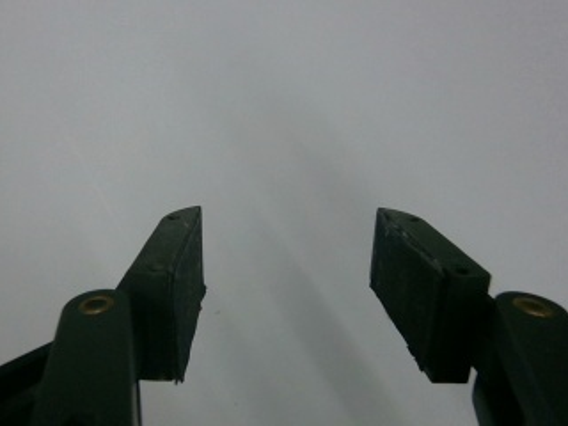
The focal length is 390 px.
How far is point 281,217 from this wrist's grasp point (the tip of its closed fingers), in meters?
0.089

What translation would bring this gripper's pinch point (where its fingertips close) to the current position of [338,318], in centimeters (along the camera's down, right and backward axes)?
(4.5, 2.6, -7.8)

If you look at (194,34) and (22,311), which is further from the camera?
(194,34)

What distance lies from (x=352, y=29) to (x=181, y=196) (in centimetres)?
14.9

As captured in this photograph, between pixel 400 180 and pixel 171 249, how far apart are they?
6.50 inches

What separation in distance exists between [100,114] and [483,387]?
20.9cm

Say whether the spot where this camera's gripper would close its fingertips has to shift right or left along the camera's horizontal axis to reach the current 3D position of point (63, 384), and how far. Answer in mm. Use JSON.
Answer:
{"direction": "left", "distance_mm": 30}

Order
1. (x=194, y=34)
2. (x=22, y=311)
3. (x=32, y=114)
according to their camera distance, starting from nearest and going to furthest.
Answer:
(x=22, y=311) < (x=32, y=114) < (x=194, y=34)

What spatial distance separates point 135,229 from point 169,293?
0.131 meters

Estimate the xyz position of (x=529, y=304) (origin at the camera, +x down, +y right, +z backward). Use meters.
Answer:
(0.016, 0.043, -0.071)

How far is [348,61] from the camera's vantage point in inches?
9.24

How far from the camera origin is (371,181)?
0.214 metres

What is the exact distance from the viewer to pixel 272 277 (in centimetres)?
19.2

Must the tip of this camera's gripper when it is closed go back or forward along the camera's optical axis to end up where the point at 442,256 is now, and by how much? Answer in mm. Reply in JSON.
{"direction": "back", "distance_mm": 33}

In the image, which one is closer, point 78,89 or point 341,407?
point 341,407

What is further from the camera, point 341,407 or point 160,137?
point 160,137

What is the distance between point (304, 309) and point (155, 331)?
12.6 cm

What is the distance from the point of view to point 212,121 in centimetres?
21.1

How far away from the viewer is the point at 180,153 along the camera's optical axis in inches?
8.02

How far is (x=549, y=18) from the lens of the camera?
0.868ft

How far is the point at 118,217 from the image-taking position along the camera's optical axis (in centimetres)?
19.0

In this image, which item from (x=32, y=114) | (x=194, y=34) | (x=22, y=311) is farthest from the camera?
(x=194, y=34)

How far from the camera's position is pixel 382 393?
0.602ft

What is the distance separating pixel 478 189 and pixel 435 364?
16.8 centimetres

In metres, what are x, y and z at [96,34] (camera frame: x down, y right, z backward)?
(-0.105, -0.110, -0.218)

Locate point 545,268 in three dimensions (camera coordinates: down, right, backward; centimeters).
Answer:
(2.9, 13.7, -21.2)

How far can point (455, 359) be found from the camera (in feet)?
0.254
